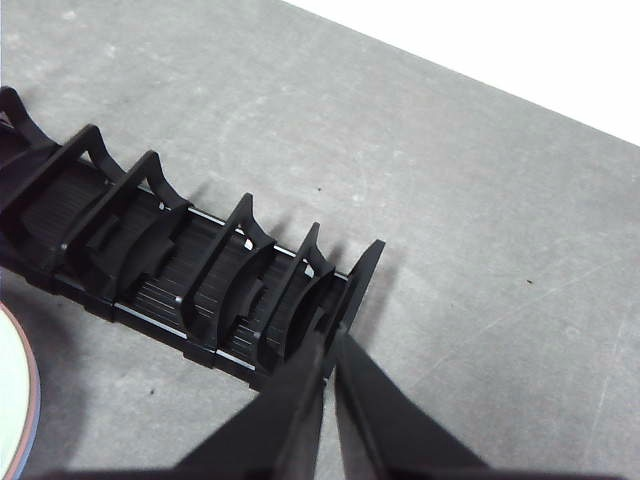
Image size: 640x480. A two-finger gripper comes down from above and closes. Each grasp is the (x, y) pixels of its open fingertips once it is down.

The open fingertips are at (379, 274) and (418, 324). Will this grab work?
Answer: No

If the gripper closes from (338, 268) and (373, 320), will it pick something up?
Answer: Yes

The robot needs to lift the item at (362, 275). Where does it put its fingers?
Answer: [[334, 286], [375, 305]]

